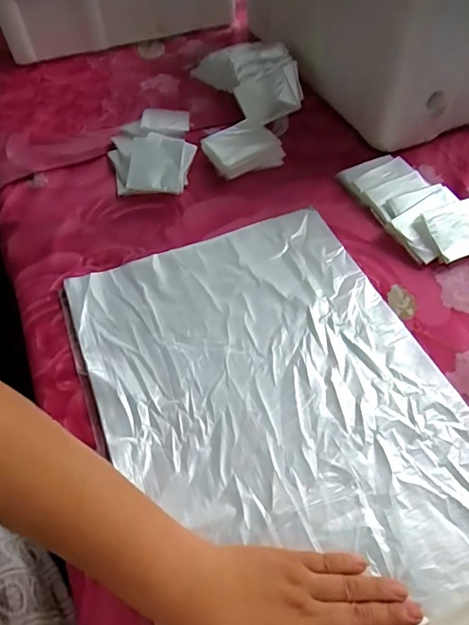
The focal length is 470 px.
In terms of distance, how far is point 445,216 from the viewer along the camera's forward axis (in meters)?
0.500

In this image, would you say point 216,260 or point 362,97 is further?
point 362,97

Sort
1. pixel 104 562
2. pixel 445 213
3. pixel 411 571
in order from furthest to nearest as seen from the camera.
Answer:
pixel 445 213 > pixel 411 571 > pixel 104 562

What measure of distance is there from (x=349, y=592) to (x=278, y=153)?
47.1 cm

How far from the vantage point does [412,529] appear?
13.81 inches

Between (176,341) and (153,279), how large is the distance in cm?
8.5

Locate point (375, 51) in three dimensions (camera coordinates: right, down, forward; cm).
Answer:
(18.2, -33.7, 57.6)

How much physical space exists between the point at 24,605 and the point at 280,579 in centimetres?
18.7

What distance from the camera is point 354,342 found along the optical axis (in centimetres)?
44.6

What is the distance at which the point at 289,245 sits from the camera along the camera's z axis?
20.19 inches

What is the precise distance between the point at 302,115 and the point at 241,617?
1.955 feet

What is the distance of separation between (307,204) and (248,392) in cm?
24.8

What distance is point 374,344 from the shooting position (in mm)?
443

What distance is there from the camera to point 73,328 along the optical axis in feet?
1.515

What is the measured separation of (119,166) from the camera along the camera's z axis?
574 mm

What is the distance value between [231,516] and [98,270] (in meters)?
0.285

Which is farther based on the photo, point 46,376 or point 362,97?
point 362,97

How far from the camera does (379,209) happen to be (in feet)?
1.746

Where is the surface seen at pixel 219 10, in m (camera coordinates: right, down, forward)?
(-0.025, -0.503, 0.753)

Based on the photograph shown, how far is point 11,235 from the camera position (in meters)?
0.522

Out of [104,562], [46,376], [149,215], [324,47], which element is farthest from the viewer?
[324,47]

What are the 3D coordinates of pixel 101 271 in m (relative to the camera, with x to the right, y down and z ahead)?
(-0.142, -0.044, 0.500)

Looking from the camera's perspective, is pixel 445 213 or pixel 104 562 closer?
pixel 104 562
